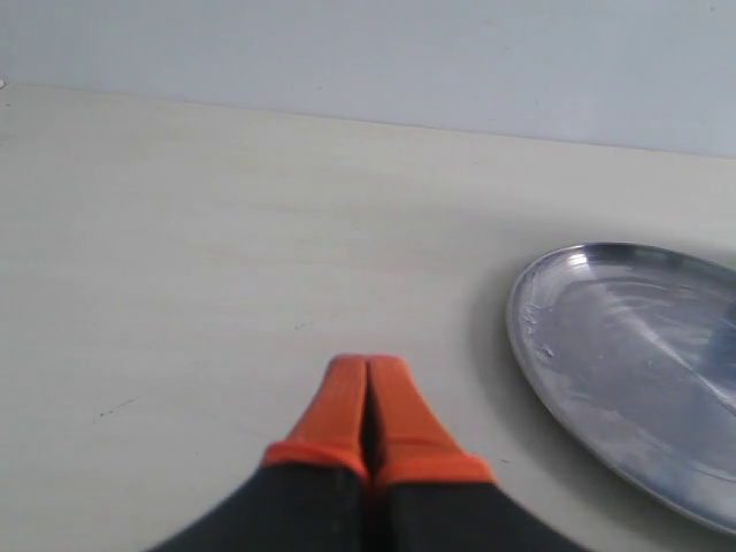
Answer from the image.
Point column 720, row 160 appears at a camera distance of 686 mm.
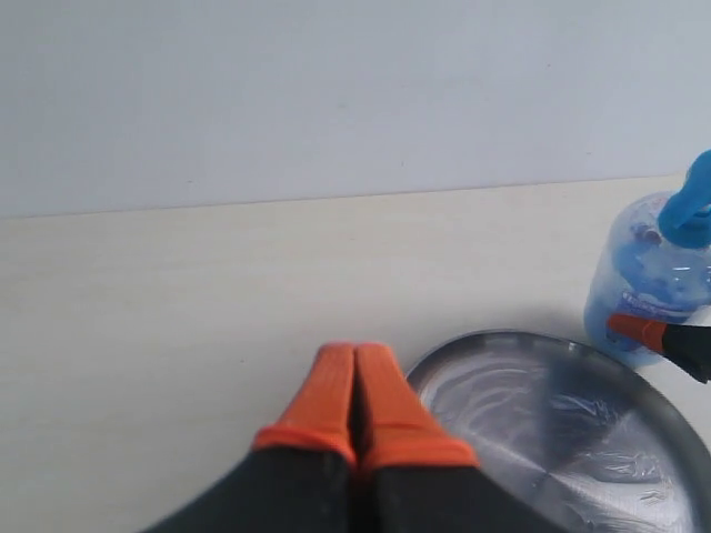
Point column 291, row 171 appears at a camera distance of 639 mm.
